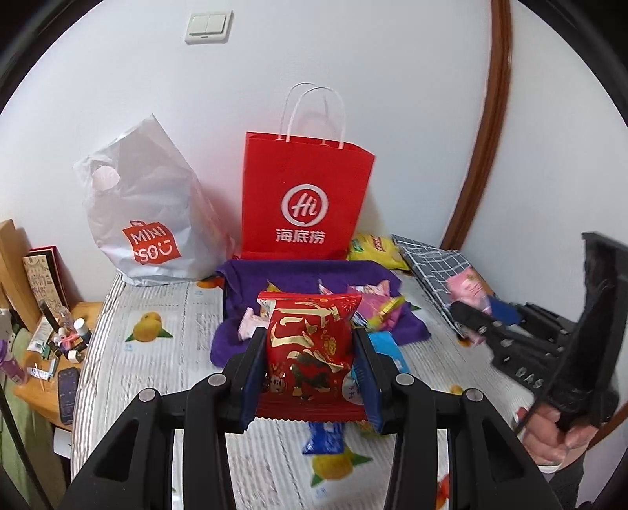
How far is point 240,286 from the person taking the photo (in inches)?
17.46

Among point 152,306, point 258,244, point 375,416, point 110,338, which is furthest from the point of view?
point 258,244

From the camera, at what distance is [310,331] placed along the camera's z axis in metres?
0.100

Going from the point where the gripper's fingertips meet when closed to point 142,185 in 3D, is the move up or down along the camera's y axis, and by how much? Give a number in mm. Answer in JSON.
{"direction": "up", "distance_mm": 156}

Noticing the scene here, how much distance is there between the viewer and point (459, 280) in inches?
7.06

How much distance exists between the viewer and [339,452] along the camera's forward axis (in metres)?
0.238

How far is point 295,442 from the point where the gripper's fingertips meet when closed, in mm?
212

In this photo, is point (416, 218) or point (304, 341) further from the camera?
point (416, 218)

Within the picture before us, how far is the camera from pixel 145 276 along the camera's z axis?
0.385 m

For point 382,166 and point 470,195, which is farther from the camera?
point 470,195

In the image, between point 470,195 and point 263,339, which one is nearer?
point 263,339

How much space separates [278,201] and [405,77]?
1.484 ft

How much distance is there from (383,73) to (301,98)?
0.214 m

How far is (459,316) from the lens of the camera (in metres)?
0.168

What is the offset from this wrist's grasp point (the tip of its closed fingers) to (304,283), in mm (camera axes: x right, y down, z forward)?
(-10, -13, 360)

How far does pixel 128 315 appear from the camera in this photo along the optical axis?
0.335m

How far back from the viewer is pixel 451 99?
17.97 inches

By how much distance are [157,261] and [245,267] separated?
0.567 ft

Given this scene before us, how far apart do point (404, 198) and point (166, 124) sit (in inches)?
24.85

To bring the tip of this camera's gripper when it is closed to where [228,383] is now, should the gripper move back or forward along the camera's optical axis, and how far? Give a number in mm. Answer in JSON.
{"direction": "back", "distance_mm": 59}

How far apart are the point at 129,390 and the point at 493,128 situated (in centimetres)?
106.0

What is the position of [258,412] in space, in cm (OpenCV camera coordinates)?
(-2.2, 6.1, 9.1)

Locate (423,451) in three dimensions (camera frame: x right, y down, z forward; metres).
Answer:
(0.028, 0.045, 0.043)

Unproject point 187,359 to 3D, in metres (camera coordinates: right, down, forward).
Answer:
(-0.181, 0.128, 0.309)

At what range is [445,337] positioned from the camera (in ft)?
1.417

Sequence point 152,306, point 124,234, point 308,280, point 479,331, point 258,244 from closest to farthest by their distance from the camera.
1. point 479,331
2. point 124,234
3. point 152,306
4. point 258,244
5. point 308,280
